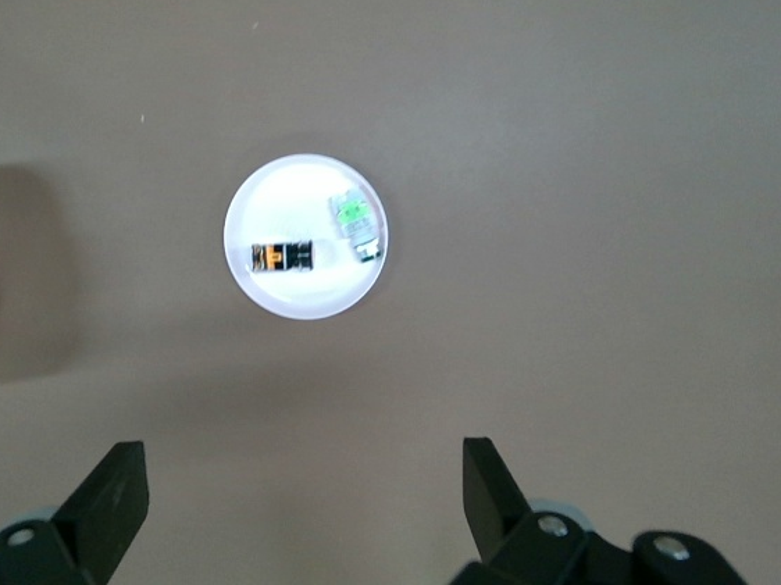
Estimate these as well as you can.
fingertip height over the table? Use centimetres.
Approx. 45.9 cm.

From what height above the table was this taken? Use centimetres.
Approx. 61.7 cm.

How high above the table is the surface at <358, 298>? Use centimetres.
Approx. 1.6 cm.

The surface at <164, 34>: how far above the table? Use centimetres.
Approx. 0.0 cm.

